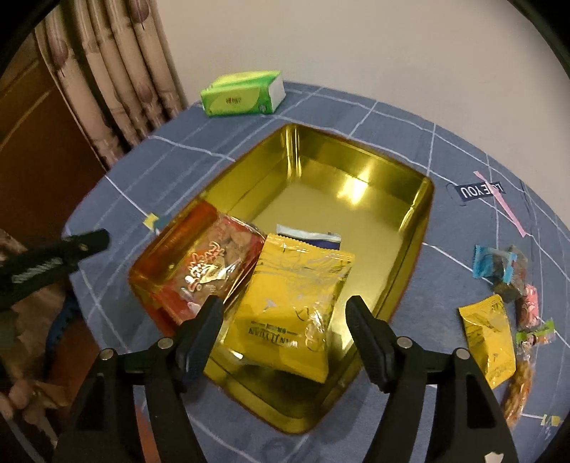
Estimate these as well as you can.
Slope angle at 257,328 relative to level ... 12 degrees
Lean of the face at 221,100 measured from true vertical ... 1 degree
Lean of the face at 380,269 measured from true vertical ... 89 degrees
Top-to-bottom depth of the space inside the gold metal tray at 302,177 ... 43 mm
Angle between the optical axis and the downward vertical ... 33 degrees
